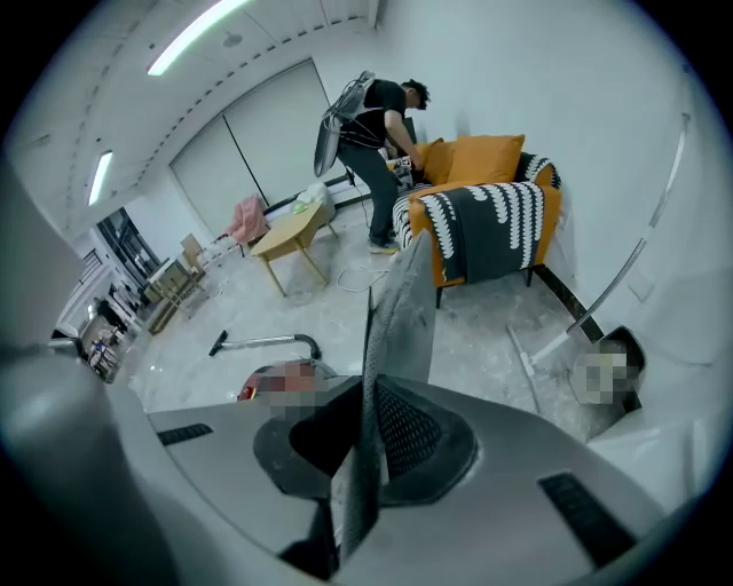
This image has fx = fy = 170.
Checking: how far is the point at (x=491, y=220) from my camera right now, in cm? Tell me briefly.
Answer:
The camera sees the point at (x=491, y=220) at a depth of 49.5 cm.
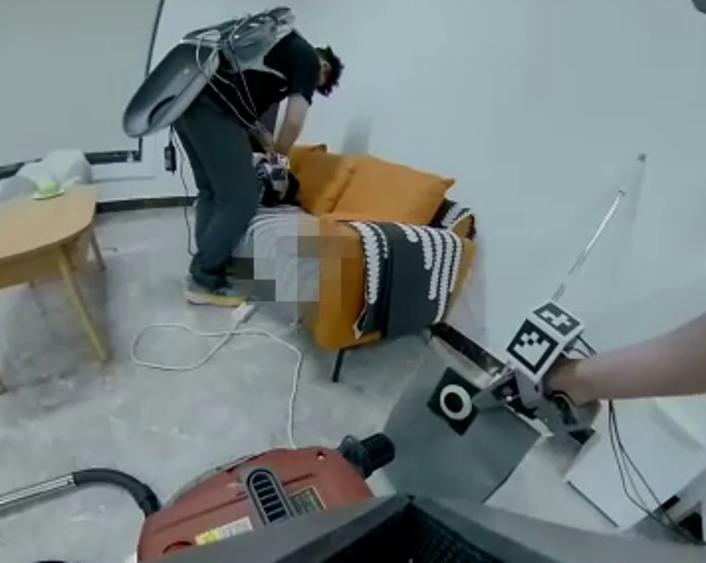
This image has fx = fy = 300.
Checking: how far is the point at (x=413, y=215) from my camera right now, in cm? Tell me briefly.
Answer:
The camera sees the point at (x=413, y=215) at a depth of 120.5 cm.
